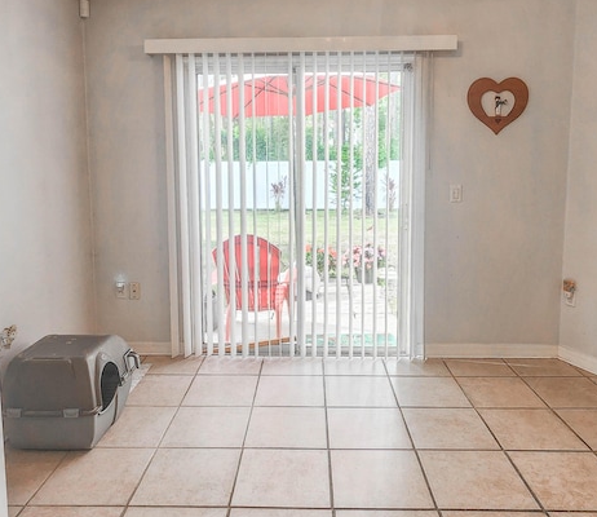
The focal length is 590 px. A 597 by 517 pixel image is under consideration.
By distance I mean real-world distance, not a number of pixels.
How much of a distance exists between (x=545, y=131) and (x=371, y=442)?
2353 mm

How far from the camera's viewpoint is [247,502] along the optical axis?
2353 millimetres

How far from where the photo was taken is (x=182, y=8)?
3.81 metres

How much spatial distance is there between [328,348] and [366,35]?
2.08 m

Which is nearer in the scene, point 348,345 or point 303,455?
point 303,455

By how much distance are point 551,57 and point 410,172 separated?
3.81 feet

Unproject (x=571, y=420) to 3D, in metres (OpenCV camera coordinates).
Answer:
(1.41, 0.84, 3.07)

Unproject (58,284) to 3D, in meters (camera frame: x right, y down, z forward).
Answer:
(-1.42, 0.16, 3.53)

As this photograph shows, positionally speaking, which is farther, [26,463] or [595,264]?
[595,264]

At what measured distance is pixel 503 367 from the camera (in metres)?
3.89

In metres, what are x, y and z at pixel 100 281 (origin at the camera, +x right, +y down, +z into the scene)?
(-1.36, 0.15, 4.09)

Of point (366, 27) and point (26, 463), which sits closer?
point (26, 463)

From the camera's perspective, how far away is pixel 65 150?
11.8 feet

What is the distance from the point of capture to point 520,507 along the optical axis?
90.6 inches

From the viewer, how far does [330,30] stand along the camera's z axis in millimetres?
3784

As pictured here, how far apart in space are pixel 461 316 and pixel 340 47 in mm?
1946

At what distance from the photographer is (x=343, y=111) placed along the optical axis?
377cm

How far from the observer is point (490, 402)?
332 centimetres

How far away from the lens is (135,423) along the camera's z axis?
309cm

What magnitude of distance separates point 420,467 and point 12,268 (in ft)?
7.13

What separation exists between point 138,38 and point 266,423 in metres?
2.57
